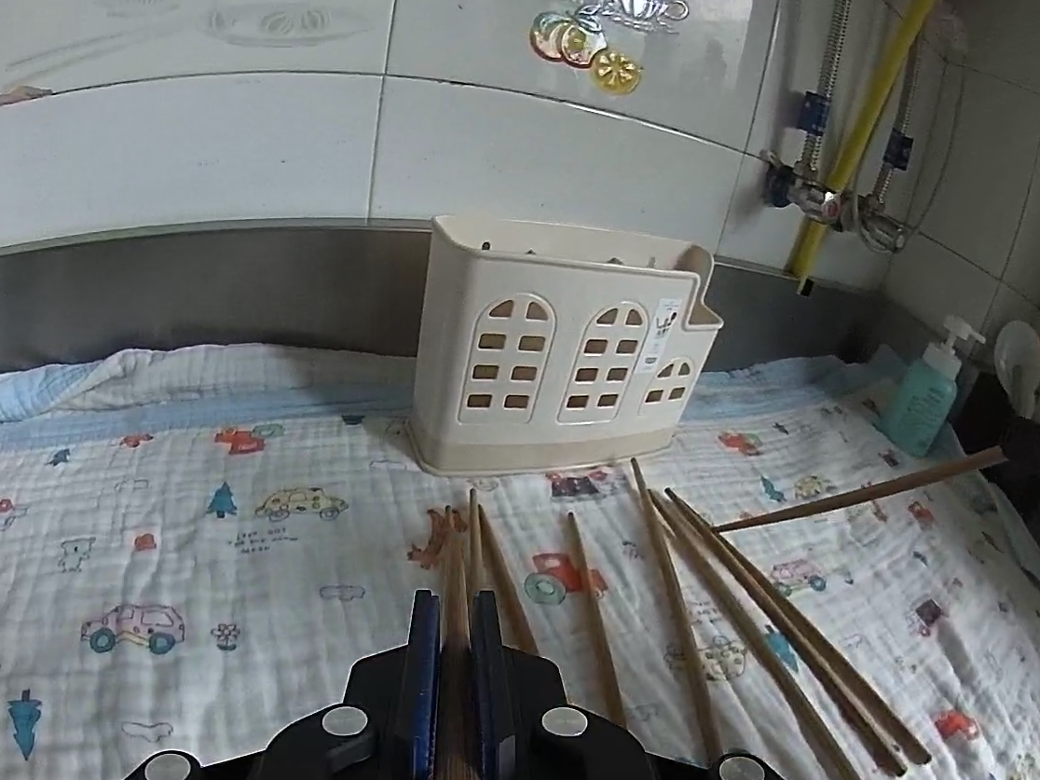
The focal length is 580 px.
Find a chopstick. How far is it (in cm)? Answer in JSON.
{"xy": [811, 720], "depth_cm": 22.9}
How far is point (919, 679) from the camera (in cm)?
25.3
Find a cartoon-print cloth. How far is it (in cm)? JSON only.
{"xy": [127, 556], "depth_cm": 25.6}
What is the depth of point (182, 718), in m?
0.20
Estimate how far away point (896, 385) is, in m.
0.54
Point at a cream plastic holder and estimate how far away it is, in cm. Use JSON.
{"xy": [562, 341], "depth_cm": 30.5}
